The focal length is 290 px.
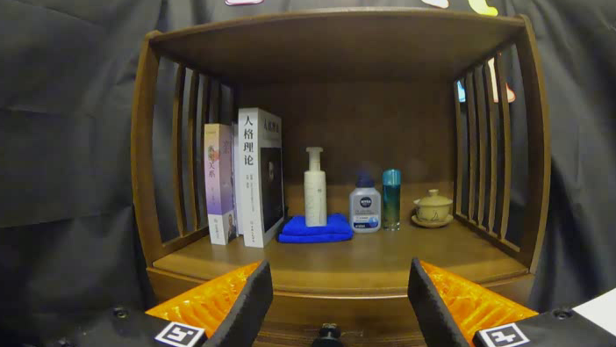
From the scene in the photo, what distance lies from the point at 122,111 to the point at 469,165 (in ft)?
3.493

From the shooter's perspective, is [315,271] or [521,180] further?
[521,180]

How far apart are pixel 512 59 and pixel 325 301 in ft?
4.408

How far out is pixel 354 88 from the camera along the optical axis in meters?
0.638

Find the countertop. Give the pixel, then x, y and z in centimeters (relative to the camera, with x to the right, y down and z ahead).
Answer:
(350,263), at (5.9, 15.3, 40.6)

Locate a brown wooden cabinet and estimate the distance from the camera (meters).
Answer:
(341, 44), 0.400 meters

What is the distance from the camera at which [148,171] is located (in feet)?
1.237

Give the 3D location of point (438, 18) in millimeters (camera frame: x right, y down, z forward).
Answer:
(160, -224, 287)

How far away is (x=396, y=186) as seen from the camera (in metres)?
0.541

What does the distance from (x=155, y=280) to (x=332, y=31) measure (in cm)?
48.3

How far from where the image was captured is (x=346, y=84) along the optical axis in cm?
64.0

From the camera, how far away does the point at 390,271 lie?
365mm

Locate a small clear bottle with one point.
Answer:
(364,209)

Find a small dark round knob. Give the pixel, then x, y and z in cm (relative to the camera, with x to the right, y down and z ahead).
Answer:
[328, 340], at (1.6, 23.0, 29.0)

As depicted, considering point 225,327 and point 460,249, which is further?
point 460,249

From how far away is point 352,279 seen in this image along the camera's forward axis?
0.349 m

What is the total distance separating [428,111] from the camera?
2.002 feet

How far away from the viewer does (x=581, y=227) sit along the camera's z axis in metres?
0.615

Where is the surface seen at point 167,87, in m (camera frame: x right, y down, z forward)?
(-0.514, -0.334, 0.898)

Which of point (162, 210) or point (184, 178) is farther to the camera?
point (162, 210)

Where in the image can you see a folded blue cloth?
(304,234)

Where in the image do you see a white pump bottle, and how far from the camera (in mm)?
(315, 188), 565 mm

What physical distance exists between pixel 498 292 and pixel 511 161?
0.750 feet
